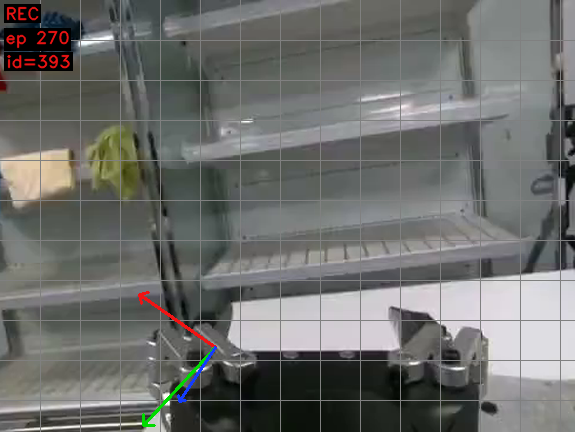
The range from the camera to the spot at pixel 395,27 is 130.6 centimetres.
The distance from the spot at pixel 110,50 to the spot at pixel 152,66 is 21.5 centimetres.
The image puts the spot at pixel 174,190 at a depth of 104.7 centimetres.
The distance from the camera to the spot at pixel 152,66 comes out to 99.3 centimetres.
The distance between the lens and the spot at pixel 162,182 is 97.8 centimetres.
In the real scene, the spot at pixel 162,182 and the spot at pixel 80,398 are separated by 78.8 centimetres, point to point.
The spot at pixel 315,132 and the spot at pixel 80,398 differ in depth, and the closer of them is the spot at pixel 315,132.
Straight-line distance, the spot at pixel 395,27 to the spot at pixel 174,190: 91.6 centimetres.
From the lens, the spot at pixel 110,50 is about 110.6 centimetres away.
